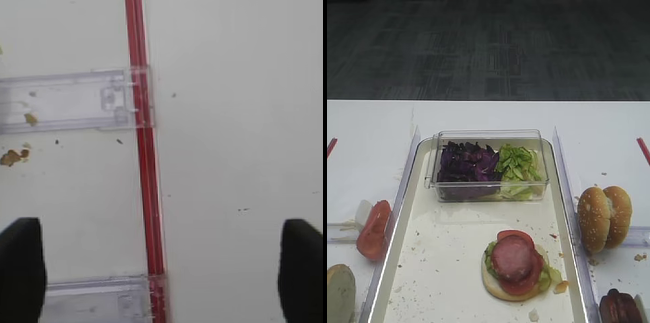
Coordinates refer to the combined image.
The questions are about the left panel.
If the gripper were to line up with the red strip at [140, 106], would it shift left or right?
Left
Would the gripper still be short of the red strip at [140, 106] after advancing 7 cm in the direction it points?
Yes
